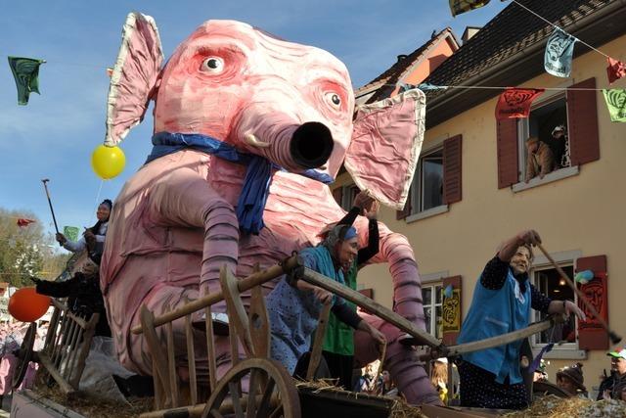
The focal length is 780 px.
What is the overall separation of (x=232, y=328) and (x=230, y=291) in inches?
5.7

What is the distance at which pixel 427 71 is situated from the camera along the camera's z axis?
15664mm

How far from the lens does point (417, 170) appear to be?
12953mm

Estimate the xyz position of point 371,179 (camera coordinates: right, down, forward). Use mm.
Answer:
(387, -195, 5203)

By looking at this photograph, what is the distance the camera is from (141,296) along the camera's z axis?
4066 mm

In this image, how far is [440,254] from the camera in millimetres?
11602

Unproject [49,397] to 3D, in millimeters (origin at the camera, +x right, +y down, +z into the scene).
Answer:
(-1718, 1230, 5105)

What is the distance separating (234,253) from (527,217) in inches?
277

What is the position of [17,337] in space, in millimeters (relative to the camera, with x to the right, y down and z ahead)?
(-4430, 1918, 11727)

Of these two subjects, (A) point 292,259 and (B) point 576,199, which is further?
(B) point 576,199

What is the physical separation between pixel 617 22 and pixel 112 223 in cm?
670

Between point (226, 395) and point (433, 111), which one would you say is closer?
point (226, 395)

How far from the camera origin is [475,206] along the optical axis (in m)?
11.0

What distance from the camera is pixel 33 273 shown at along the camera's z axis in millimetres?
38906

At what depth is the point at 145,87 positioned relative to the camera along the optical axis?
4809mm

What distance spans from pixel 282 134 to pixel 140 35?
4.61ft

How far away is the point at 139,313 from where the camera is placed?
12.2 ft

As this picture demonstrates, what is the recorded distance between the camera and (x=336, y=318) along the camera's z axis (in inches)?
138

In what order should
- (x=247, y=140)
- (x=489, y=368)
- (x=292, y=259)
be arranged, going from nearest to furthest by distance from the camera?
1. (x=292, y=259)
2. (x=489, y=368)
3. (x=247, y=140)

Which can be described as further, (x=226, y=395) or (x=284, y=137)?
(x=284, y=137)

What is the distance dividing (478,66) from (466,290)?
10.6 ft

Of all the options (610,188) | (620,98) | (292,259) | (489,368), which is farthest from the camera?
(610,188)

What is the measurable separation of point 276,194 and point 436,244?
765 centimetres
